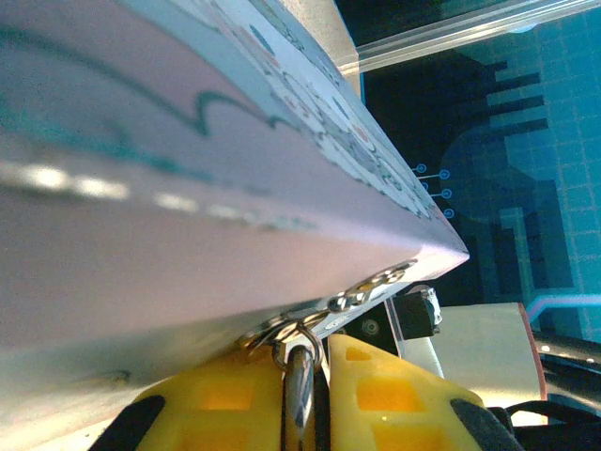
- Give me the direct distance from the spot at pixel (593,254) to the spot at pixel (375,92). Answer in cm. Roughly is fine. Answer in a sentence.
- The estimated distance from the spot at pixel (375,92) to the spot at pixel (593,254) is 48 centimeters.
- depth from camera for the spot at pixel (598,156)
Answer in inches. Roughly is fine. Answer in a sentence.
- The spot at pixel (598,156) lies at roughly 23 inches from the camera.
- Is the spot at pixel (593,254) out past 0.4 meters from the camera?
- Yes.
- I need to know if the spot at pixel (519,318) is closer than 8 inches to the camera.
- No.
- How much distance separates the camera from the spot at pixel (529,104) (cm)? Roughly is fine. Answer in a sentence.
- The camera is separated from the spot at pixel (529,104) by 63 centimeters.
